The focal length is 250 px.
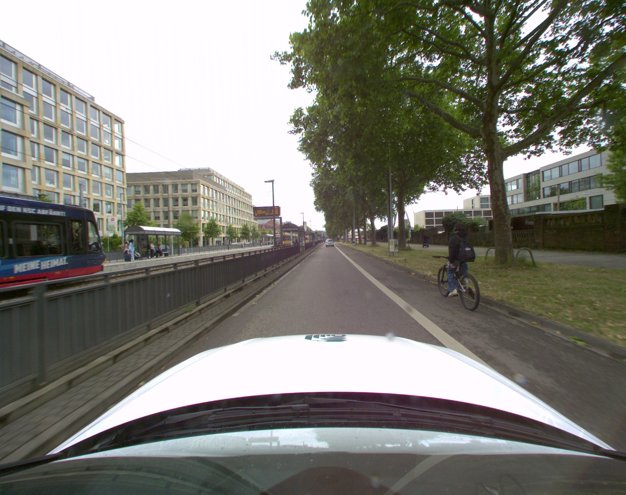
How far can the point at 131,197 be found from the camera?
72.9 m

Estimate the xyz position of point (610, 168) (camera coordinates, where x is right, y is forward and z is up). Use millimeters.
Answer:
(25385, 20352, 6611)

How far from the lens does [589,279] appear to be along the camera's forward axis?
261 inches

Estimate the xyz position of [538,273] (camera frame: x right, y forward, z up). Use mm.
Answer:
(7222, 7823, -821)

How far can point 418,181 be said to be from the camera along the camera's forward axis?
76.8 ft

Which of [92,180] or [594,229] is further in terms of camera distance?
[92,180]

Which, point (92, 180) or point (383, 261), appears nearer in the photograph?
point (383, 261)

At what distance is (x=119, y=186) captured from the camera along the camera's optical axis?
58.0m

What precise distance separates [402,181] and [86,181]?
59559mm

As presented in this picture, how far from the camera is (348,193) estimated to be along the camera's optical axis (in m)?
31.8

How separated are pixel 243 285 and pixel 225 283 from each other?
104 cm

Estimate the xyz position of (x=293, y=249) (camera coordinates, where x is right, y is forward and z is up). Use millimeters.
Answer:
(-1503, 19866, -167)

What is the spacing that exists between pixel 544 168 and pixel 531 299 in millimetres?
71568

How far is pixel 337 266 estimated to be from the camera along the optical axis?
13764 mm

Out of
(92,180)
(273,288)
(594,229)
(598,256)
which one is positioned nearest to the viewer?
(273,288)

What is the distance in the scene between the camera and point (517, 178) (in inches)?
2480

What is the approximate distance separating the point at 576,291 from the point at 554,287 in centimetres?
48

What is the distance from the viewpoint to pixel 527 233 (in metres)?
18.8

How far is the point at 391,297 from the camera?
20.7 ft

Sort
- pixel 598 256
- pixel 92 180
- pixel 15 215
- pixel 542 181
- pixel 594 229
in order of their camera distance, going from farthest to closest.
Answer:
pixel 542 181, pixel 92 180, pixel 594 229, pixel 598 256, pixel 15 215

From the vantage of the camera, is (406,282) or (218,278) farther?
(406,282)

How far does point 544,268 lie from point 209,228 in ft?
215

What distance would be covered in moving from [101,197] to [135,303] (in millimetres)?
65313
